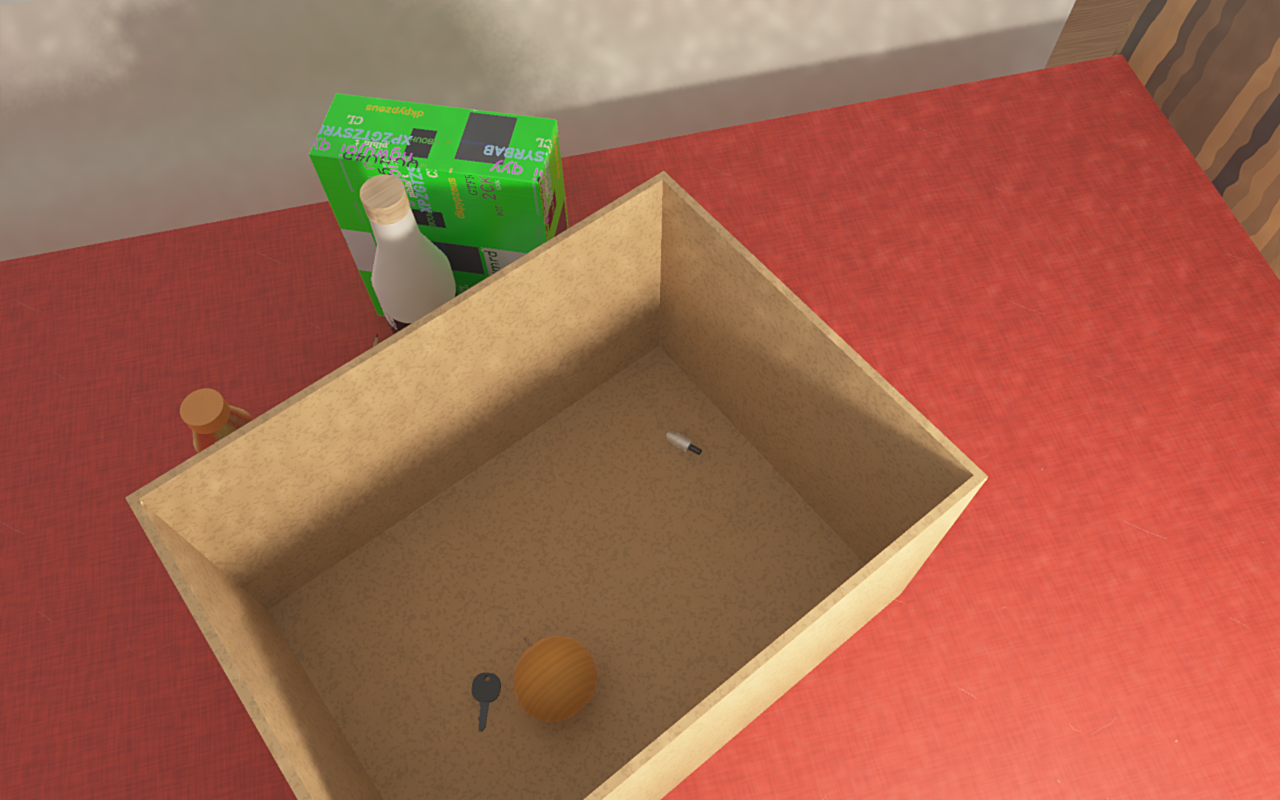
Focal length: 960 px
The depth of the key located at (485, 694) is 70.9 cm.
The point at (1255, 133) has a depth from the camera of 88.8 cm.
From the lens, the plug located at (682, 442) is about 80.2 cm away.
Of the two, the point at (1130, 205) and the box located at (448, 179), the one nearest the camera is the box located at (448, 179).
From where the picture was taken, the point at (423, 135) is about 70.7 cm away.
The depth of the point at (343, 169) is 70.7 cm.
The distance from the camera to the point at (427, 405) is 68.3 cm.
